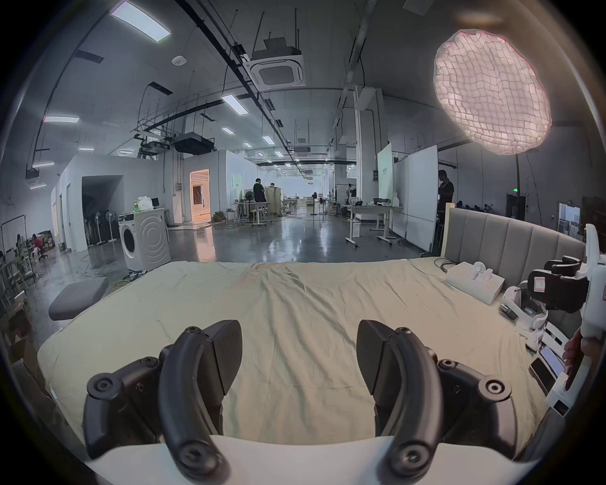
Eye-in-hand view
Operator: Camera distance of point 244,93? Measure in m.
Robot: 3.43
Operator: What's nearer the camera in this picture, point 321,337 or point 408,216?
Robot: point 321,337
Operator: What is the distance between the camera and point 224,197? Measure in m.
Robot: 6.54
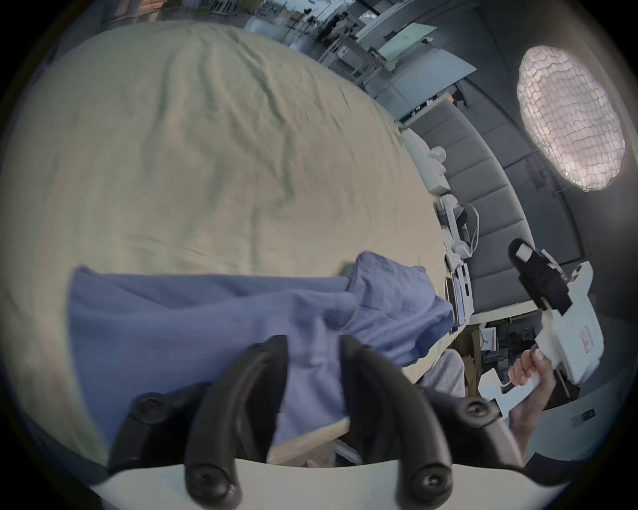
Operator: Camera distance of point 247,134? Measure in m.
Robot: 0.20
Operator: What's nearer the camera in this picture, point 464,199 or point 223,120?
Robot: point 223,120
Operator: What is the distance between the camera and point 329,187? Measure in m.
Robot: 0.26
